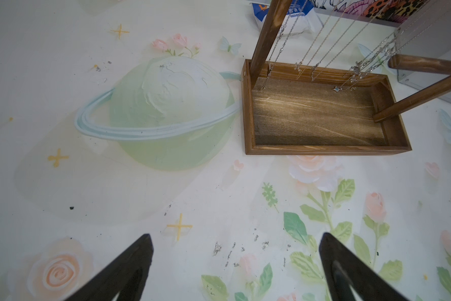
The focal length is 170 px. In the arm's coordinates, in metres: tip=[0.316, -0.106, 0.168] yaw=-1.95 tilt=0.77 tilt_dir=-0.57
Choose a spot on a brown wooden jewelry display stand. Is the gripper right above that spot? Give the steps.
Brown wooden jewelry display stand: at (300, 119)
Going straight down, the gripper lands at: (218, 217)
Offset right in the image ≈ 0.149 m
Offset up in the image ≈ 0.159 m
Image right, in the arm's axes = (cos(yaw), sin(yaw)) = (cos(-1.95), sin(-1.95)) = (-0.370, -0.929)
Image up, in the arm's axes = (-sin(yaw), cos(yaw)) = (0.929, -0.370)
Move = offset right * image right + offset up * image up = 0.149 * (-0.370, -0.929) + 0.159 * (0.929, -0.370) = (0.093, -0.197) m
Target = tip + move = (0.316, -0.106) + (0.093, -0.197) = (0.409, -0.303) m
Length of the move = sqrt(0.093^2 + (-0.197)^2) = 0.218 m
Lined up (within 0.02 m)? 0.218 >= 0.02, so no
